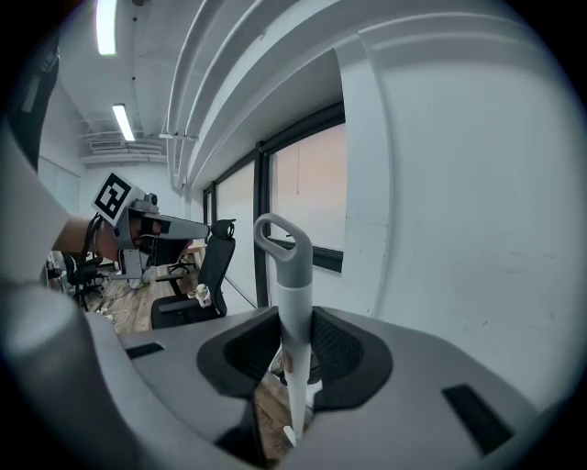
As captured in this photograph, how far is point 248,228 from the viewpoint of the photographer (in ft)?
4.850

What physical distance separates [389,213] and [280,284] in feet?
0.982

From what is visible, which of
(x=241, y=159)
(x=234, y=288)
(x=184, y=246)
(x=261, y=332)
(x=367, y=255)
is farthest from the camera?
(x=234, y=288)

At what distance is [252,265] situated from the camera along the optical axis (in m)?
1.484

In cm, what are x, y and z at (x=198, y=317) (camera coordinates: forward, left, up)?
(79.6, 69.7, -56.3)

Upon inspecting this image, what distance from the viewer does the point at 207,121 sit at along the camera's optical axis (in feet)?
3.113

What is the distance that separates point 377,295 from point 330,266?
431 millimetres

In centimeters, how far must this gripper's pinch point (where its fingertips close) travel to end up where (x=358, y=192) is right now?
31.2

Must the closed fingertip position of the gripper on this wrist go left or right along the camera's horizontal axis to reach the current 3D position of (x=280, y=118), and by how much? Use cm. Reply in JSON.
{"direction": "left", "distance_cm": 9.7}

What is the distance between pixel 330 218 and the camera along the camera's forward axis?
768 mm

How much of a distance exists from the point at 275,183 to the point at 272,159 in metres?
0.225

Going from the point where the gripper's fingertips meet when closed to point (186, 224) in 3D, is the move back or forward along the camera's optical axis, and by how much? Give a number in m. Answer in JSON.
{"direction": "forward", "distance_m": 0.082}

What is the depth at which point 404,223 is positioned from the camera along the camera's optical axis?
0.284 m

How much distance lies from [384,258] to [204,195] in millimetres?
3629

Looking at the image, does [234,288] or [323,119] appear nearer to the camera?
[323,119]

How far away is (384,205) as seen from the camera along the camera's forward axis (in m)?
0.276

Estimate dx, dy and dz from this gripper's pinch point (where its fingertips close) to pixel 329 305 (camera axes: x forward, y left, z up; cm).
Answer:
(71.4, -22.3, -37.1)

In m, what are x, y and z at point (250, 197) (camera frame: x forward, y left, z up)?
(1.378, 0.469, 0.426)

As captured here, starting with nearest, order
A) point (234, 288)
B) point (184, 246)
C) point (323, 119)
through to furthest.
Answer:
point (184, 246) < point (323, 119) < point (234, 288)

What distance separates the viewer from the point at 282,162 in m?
0.994

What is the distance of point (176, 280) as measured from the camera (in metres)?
0.996

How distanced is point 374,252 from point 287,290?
289 mm

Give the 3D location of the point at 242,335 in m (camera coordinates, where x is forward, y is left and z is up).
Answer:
(0.064, 0.029, -0.053)

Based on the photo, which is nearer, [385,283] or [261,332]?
[261,332]

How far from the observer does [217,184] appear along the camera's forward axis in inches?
88.62

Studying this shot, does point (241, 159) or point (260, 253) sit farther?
point (241, 159)

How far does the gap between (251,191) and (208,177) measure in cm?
131.5
